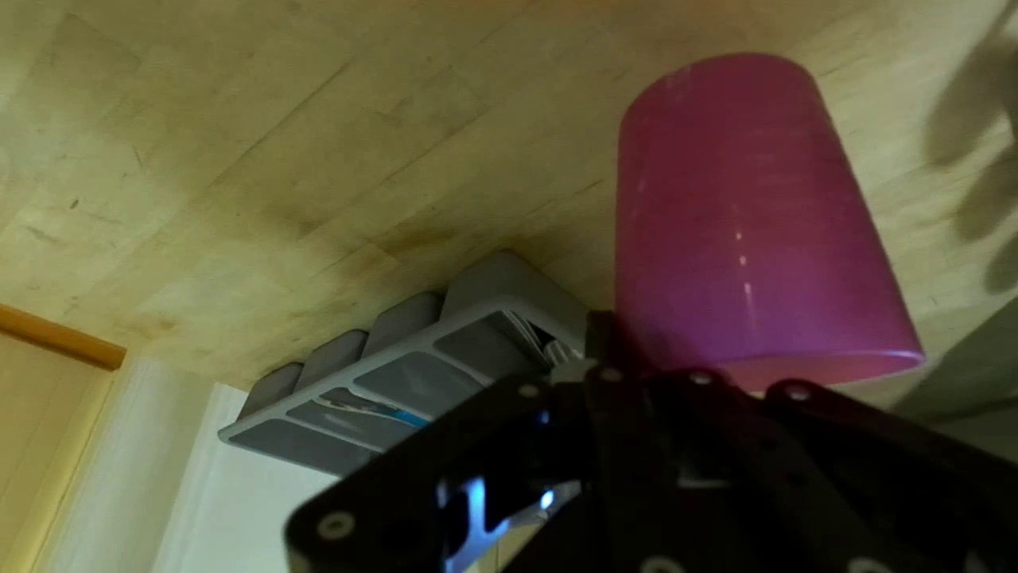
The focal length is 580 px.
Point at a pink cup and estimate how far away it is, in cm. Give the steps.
Pixel: (751, 220)
Edges: (615, 286), (862, 193)
Size in pixels = sqrt((862 - 615)**2 + (286 - 193)**2) = 264 px
Actual size ~ 6.7 cm
Distance = focal length * actual size / size in pixels = 580 * 6.7 / 264 = 14.7 cm
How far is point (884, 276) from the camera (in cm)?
14.1
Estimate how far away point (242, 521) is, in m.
1.37
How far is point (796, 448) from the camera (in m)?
0.10
